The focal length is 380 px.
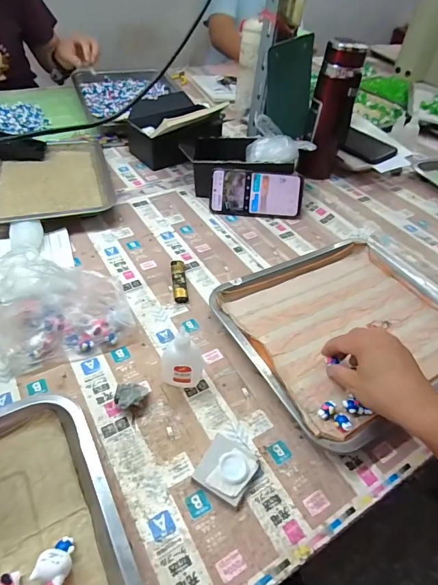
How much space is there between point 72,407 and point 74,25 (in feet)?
8.173

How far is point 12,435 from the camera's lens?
0.376 m

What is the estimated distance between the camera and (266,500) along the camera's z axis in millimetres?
356

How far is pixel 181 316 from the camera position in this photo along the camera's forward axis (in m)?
0.508

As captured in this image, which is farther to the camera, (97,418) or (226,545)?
(97,418)

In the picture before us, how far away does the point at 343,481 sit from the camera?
375mm

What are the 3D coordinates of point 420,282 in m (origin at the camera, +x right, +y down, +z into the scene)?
(0.301, -0.015, 0.569)

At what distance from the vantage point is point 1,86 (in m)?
1.000

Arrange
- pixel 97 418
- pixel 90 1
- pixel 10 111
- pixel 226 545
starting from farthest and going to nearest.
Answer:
pixel 90 1 > pixel 10 111 > pixel 97 418 > pixel 226 545

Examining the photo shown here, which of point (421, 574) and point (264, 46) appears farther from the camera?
point (421, 574)

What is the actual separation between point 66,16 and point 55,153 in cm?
193.0

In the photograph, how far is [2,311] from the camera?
0.412 metres

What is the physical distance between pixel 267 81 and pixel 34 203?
0.456 metres

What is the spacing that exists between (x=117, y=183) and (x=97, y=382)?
1.446 feet

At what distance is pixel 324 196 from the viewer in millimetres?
709

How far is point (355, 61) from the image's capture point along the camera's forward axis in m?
0.617

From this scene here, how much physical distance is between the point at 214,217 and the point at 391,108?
2.221 feet

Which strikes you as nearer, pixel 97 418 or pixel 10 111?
pixel 97 418

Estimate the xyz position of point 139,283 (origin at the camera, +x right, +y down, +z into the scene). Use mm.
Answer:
(-113, -13, 545)

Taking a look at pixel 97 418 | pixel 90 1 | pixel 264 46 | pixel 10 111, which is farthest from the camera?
pixel 90 1

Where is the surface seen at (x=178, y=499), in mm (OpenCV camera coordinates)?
(-37, 189, 349)

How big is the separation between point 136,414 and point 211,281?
0.745 ft

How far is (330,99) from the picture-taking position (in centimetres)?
64.8
